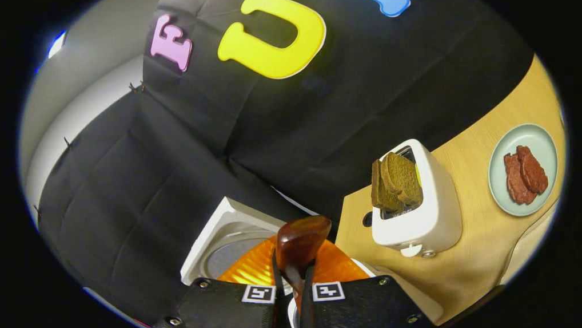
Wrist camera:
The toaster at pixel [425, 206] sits 0.20 metres from the camera.
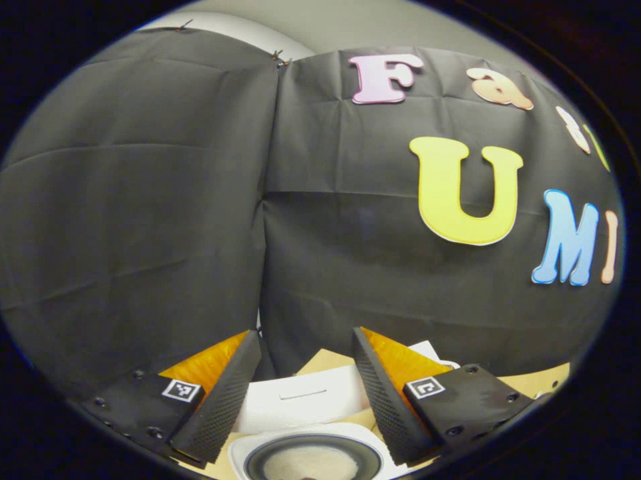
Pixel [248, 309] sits 0.71 metres from the camera.
